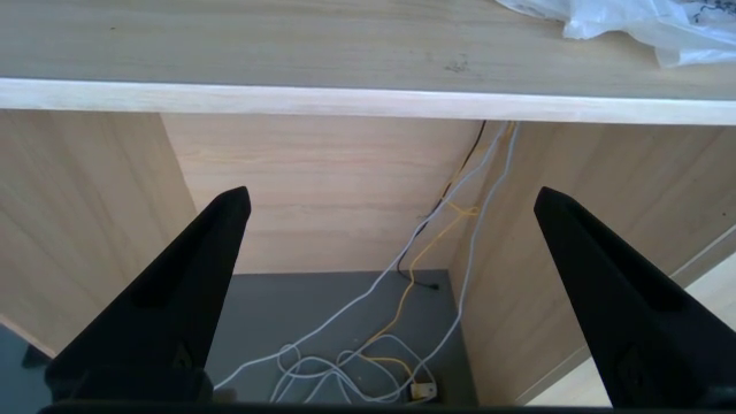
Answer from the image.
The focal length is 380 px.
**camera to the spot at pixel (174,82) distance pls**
207 millimeters from the camera.

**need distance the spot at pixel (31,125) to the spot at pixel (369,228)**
The distance is about 750 millimeters.

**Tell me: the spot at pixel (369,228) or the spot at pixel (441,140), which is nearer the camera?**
That would be the spot at pixel (441,140).

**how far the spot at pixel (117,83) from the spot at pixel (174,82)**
Best guess: 29 millimeters.

